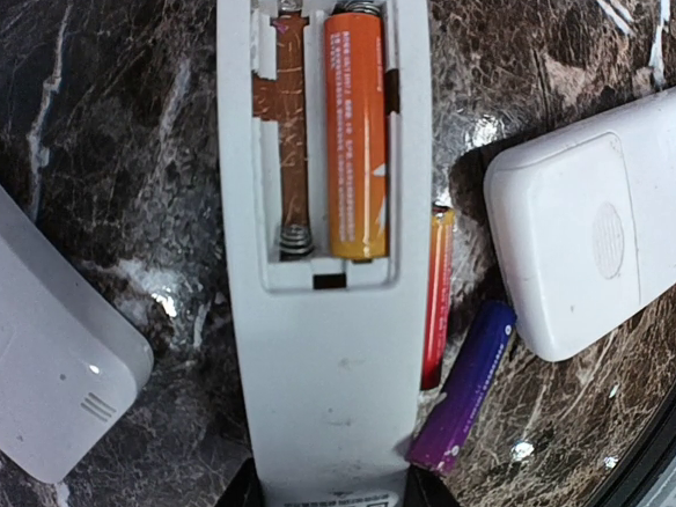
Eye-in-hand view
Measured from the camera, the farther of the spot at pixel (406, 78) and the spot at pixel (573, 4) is the spot at pixel (573, 4).
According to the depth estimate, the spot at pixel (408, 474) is 0.08 m from the camera.
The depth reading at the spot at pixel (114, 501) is 0.10 m.
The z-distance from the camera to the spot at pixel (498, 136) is 0.09 m.
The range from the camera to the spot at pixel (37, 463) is 0.07 m.
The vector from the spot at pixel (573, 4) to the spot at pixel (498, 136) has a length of 0.05 m.
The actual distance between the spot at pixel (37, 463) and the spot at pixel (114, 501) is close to 0.04 m.
